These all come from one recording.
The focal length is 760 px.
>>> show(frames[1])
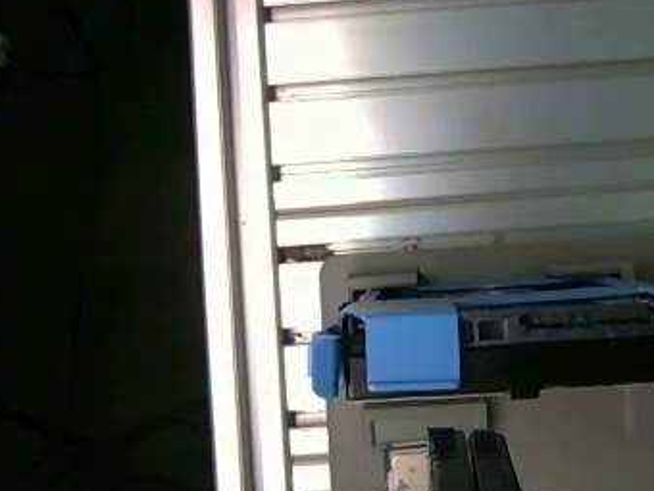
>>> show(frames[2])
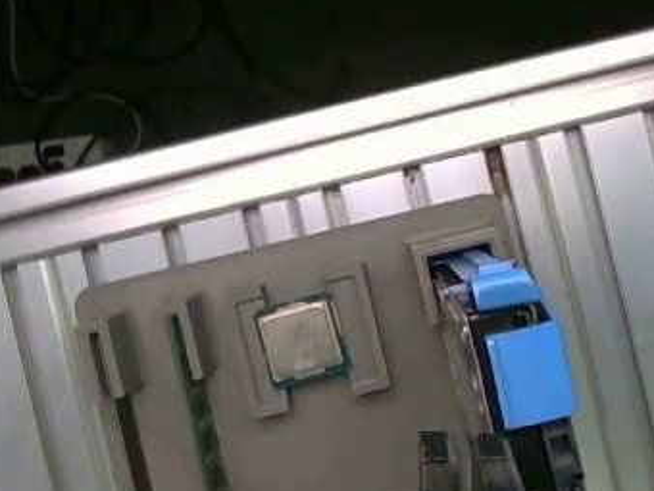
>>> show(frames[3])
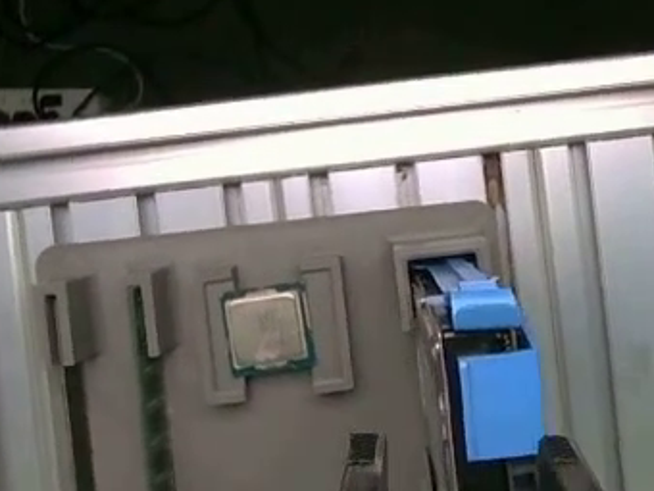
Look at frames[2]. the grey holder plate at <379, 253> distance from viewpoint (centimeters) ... 36.1
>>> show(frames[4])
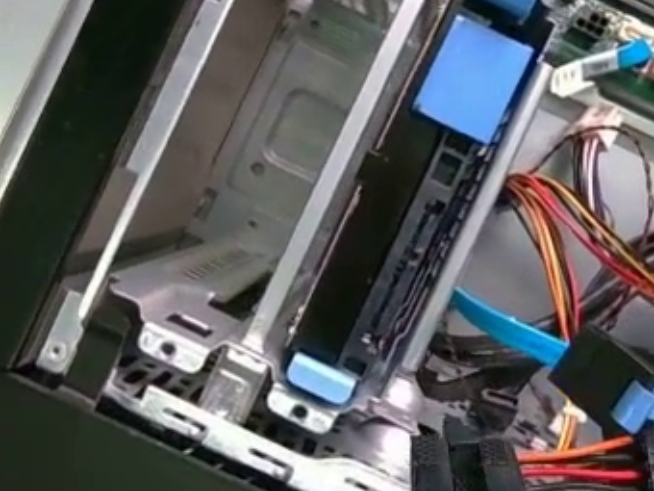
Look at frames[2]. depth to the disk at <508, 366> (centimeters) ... 20.7
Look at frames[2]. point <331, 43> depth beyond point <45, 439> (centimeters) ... 79.5
